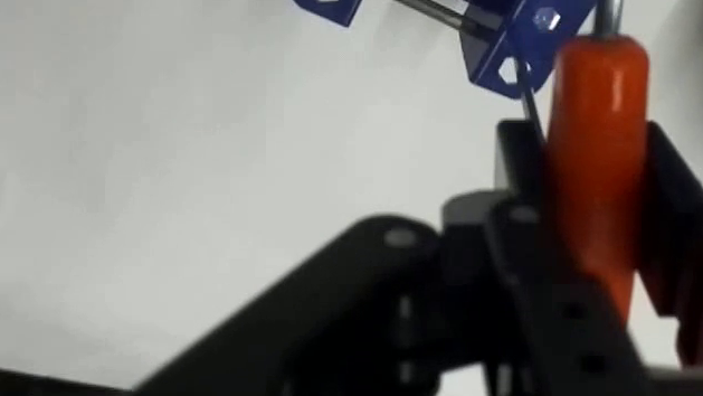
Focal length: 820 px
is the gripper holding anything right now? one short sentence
Yes, it's holding an orange-red handle with a metal shaft coming out of the top.
Tell me whether the surface at (237, 320) is closer to the camera than the surface at (20, 263). Write 1 for yes and 0 for no.
1
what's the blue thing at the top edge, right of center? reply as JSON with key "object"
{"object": "blue bracket-like part with holes in it"}
distance camera the handle @ (600, 167)
13.7 cm
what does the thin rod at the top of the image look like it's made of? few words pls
shiny metal, probably steel
